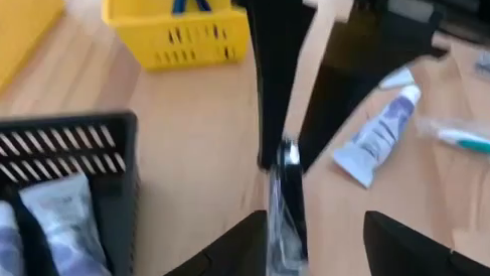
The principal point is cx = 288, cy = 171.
Starting at the gripper's fingertips, how far do you go along each camera axis (x forward, y right, z up) to get to the white-and-purple mini tube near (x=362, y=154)? Answer in cm as x, y, z.
Answer: (13.2, 4.5, 3.1)
